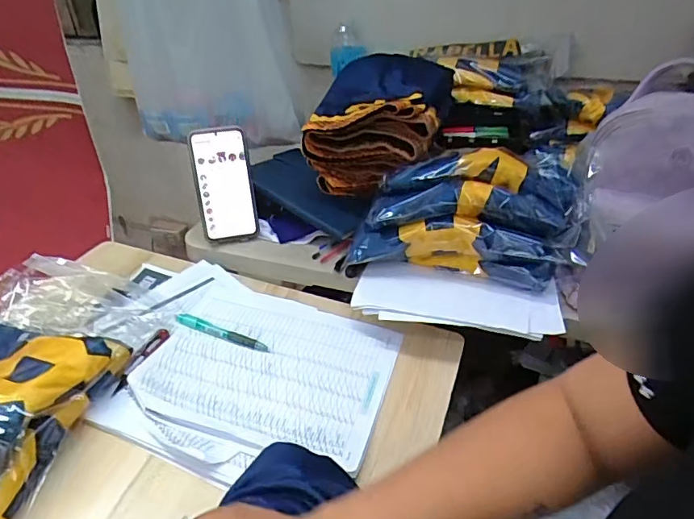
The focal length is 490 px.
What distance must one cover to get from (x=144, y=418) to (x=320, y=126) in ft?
1.424

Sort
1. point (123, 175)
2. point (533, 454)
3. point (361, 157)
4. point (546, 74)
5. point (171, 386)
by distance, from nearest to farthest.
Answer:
point (533, 454) → point (171, 386) → point (361, 157) → point (546, 74) → point (123, 175)

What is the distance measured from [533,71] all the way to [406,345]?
57.8 centimetres

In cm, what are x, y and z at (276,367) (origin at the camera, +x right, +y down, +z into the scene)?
(-8.4, 12.9, 58.6)

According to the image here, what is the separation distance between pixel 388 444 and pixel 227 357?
22.1 centimetres

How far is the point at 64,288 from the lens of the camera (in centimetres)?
62.9

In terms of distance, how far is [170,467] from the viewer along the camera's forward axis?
490 millimetres

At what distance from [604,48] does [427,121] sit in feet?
1.717

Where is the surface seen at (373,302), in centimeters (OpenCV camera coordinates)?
(3.3, 5.5, 62.1)

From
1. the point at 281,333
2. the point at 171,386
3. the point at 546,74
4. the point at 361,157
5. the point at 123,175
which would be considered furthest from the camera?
the point at 123,175

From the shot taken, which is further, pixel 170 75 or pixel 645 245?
pixel 170 75

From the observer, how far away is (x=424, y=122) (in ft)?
2.111

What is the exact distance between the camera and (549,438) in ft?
1.140

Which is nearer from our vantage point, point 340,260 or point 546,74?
point 340,260

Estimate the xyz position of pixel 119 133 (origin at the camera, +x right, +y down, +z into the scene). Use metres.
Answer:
(-0.691, -0.384, 1.494)

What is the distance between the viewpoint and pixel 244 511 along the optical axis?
358mm

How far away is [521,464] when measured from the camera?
1.130 feet

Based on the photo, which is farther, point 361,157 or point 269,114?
point 269,114

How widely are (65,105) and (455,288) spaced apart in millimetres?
924

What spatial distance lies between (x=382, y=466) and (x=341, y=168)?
0.436m

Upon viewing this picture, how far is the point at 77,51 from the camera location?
137.9 cm

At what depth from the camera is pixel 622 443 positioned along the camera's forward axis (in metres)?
0.335

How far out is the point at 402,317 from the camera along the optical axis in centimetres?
60.0
